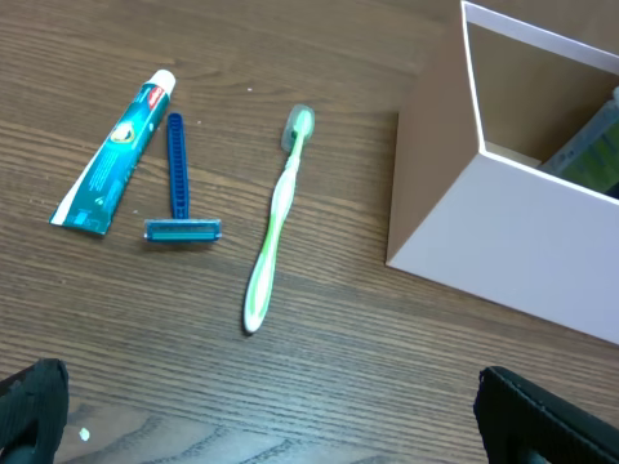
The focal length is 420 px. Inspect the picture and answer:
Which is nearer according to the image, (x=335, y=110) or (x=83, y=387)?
(x=83, y=387)

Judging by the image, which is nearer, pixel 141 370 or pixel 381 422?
pixel 141 370

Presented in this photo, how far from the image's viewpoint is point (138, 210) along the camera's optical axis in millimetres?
248

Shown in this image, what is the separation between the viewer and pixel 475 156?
204mm

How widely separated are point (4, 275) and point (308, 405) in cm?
16.8

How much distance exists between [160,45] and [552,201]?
0.325m

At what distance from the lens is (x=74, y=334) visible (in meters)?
0.194

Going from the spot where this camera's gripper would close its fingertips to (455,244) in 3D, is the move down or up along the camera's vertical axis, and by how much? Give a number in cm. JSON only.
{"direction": "up", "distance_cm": 2.7}

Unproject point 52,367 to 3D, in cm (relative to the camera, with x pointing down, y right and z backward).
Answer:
(2.9, -5.5, -8.4)

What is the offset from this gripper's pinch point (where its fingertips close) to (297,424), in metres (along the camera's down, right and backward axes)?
(0.059, 0.003, -0.107)

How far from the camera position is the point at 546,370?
267mm

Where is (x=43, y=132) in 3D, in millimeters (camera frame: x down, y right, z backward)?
(-66, -176, -262)

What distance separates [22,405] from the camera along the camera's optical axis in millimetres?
74

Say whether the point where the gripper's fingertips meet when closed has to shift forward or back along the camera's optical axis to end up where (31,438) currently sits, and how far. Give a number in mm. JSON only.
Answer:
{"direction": "back", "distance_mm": 17}

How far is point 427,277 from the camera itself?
0.281 m

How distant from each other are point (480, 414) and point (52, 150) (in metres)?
0.275

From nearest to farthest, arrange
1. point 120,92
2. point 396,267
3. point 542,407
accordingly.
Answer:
point 542,407
point 396,267
point 120,92

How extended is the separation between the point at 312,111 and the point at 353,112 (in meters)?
0.040

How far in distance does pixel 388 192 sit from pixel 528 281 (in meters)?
0.112

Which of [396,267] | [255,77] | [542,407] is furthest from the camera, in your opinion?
[255,77]

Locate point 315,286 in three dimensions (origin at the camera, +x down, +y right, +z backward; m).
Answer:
(0.033, 0.003, -0.253)

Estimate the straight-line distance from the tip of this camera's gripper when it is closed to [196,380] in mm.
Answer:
121

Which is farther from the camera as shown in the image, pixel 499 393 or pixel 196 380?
pixel 196 380

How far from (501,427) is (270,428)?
13.4 centimetres

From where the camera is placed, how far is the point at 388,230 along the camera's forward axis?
30.1cm

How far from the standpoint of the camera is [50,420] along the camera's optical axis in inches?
3.30

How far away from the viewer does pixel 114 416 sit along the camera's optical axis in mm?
179
